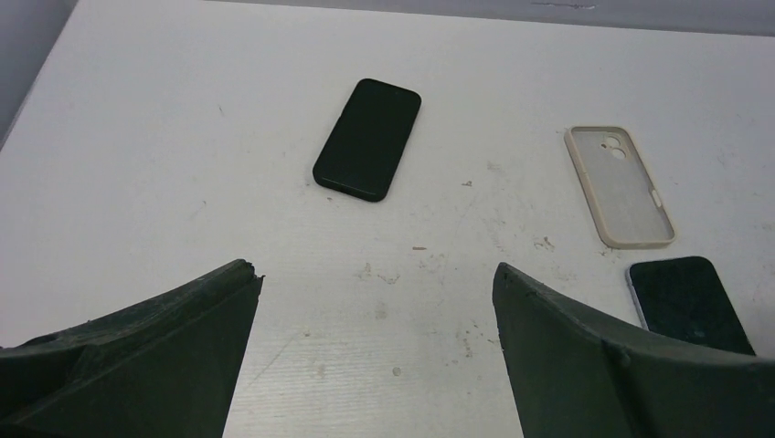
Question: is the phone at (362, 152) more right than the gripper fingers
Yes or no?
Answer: no

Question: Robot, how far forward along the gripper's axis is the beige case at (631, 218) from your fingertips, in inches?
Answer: It's 7 in.

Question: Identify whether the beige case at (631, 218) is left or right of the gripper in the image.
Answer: Going by the photo, right.

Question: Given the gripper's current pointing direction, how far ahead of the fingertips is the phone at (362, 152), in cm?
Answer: 22 cm forward.

